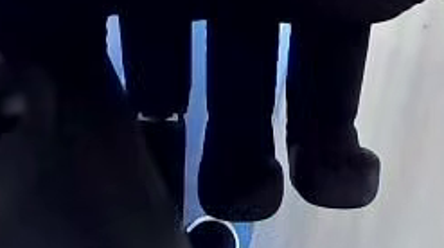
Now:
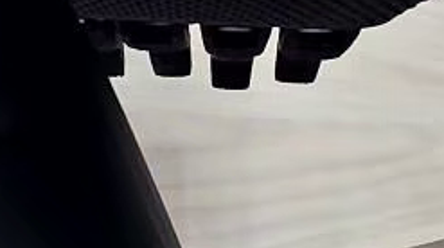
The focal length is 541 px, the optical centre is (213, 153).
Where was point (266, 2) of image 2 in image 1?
on the gripper
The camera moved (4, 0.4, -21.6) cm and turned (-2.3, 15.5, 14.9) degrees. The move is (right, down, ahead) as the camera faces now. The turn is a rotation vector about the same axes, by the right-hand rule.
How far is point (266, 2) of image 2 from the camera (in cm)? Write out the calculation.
Match in image 1: it moves with the camera, so can't triangulate
Estimated depth: about 7.9 cm
